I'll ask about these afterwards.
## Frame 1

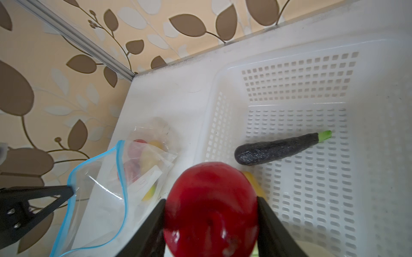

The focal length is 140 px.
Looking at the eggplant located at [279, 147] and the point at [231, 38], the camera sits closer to the eggplant located at [279, 147].
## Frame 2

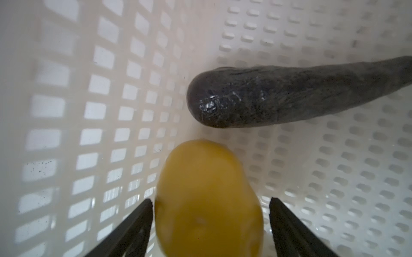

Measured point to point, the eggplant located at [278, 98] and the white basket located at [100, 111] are 89 millimetres apart.
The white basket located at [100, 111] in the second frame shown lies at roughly 62 millimetres from the camera.
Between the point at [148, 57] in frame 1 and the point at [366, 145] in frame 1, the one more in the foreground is the point at [366, 145] in frame 1.
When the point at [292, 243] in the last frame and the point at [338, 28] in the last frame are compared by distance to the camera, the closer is the point at [292, 243] in the last frame.
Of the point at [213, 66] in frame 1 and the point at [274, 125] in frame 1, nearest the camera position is the point at [274, 125] in frame 1.
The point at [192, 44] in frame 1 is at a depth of 521 millimetres.
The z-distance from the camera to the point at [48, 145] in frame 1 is 493 millimetres.
